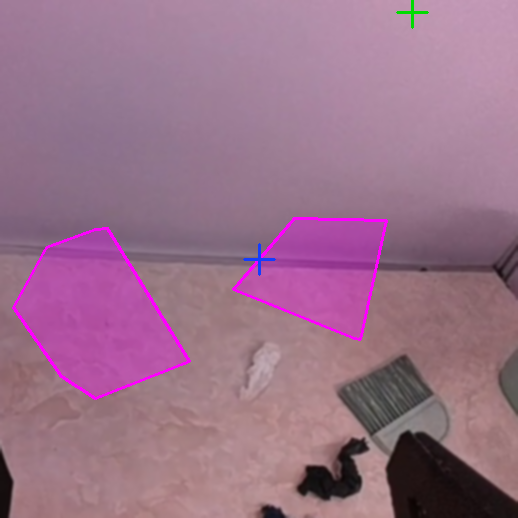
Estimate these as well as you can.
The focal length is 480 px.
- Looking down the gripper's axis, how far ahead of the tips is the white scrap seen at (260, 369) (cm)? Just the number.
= 29
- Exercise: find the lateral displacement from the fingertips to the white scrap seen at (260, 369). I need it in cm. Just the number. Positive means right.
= 7
